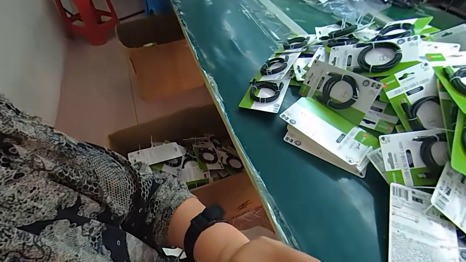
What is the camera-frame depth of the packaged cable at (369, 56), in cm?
51.4
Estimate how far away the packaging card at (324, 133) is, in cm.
49.3
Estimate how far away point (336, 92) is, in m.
0.525
